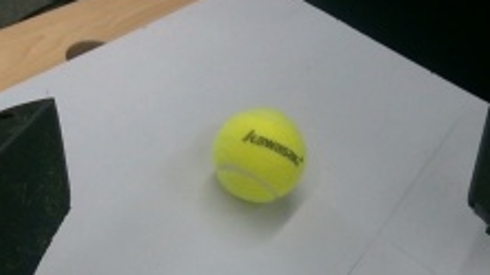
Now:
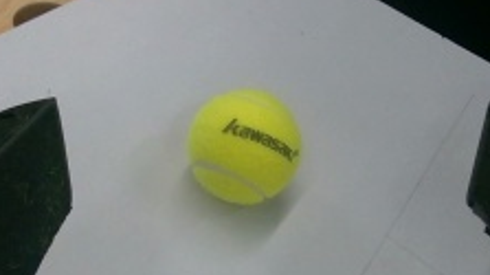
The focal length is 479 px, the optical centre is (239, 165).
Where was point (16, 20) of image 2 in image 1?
[68, 55]
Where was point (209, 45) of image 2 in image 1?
[230, 76]
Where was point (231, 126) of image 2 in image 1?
[250, 136]
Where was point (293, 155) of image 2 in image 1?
[299, 160]
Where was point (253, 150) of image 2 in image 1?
[267, 155]
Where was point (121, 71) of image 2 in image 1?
[157, 96]
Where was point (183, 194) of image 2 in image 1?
[208, 195]
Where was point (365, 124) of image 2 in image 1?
[362, 143]
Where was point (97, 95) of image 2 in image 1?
[138, 115]
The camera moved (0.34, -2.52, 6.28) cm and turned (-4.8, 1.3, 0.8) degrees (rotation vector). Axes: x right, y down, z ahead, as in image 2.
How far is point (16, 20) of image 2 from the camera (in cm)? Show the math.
In image 1: (68, 55)
Lens distortion: small
Without the rotation = (68, 55) rotated by (4.8, -1.3, -0.8) degrees = (50, 13)
Disparity in x = 50 - 16 = 34 px
Pixels from centre = 50 - 239 = -189 px
Depth = (focal length × move right - pixels from centre × move ahead) / disparity = (479 × 0.34 - (-189) × 6.28) / 34 = (162.86 - (-1186.92)) / 34 = 1349.78 / 34 = 39.7 cm
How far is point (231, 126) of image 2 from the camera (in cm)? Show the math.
In image 1: (250, 136)
Lens distortion: small
Without the rotation = (250, 136) rotated by (4.8, -1.3, -0.8) degrees = (238, 95)
Disparity in y = 95 - 126 = -31 px
Pixels from centre = 95 - 165 = -70 px
Depth = (focal length × move down - pixels from centre × move ahead) / disparity = (479 × (-2.52) - (-70) × 6.28) / (-31) = (-1207.08 - (-439.6)) / (-31) = -767.48 / (-31) = 24.8 cm
